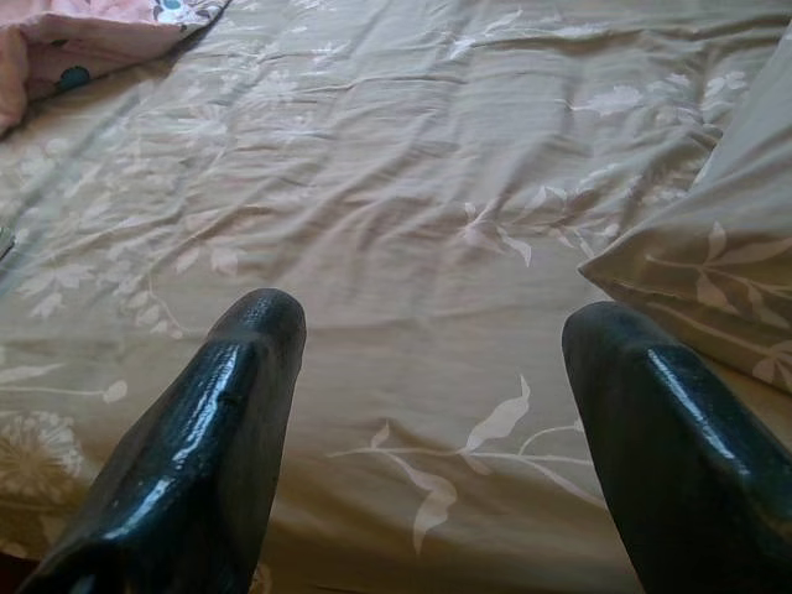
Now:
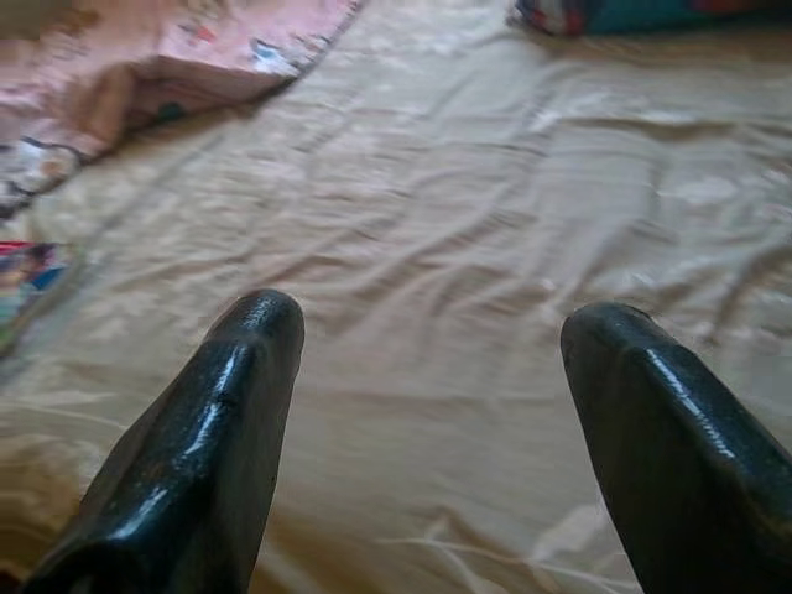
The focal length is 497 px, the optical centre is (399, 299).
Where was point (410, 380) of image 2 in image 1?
[346, 312]
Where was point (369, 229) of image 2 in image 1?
[295, 175]
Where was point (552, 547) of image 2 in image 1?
[482, 437]
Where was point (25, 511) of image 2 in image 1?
out of view
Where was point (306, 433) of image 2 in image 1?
hidden
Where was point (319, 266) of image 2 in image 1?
[250, 217]
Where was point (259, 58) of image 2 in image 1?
[163, 9]
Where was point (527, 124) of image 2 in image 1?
[444, 52]
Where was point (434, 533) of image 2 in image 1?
[378, 442]
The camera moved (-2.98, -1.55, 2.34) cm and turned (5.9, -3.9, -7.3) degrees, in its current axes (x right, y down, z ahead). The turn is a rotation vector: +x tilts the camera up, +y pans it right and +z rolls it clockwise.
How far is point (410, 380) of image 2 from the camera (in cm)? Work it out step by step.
Match in image 1: (346, 312)
Lens distortion: small
Without the rotation = (346, 312) rotated by (-5.9, 3.9, 7.3) degrees = (375, 358)
Shift in x = 375 - 410 = -35 px
Pixels from centre = 375 - 399 = -24 px
Depth = (focal length * move right - pixels from centre * move ahead) / shift = (497 * (-2.98) - (-24) * 2.34) / (-35) = (-1481.06 - (-56.16)) / (-35) = -1424.9 / (-35) = 40.7 cm
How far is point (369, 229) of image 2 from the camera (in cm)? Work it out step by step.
Match in image 1: (295, 175)
Lens distortion: small
Without the rotation = (295, 175) rotated by (-5.9, 3.9, 7.3) degrees = (344, 219)
Shift in x = 344 - 369 = -25 px
Pixels from centre = 344 - 399 = -55 px
Depth = (focal length * move right - pixels from centre * move ahead) / shift = (497 * (-2.98) - (-55) * 2.34) / (-25) = (-1481.06 - (-128.7)) / (-25) = -1352.36 / (-25) = 54.1 cm
